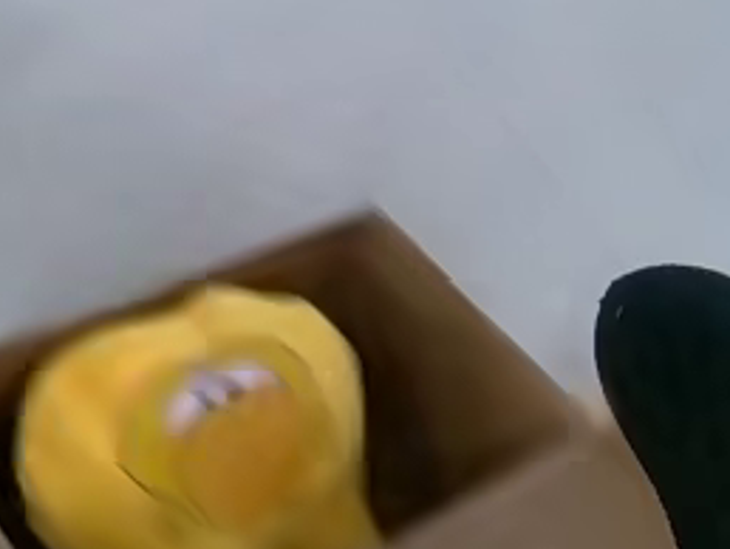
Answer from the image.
* **depth at pixel (258, 292):** 12 inches
* **depth at pixel (46, 389):** 10 inches
* **depth at pixel (60, 505):** 9 inches
* **depth at pixel (686, 547):** 4 inches
* **depth at pixel (352, 516):** 10 inches
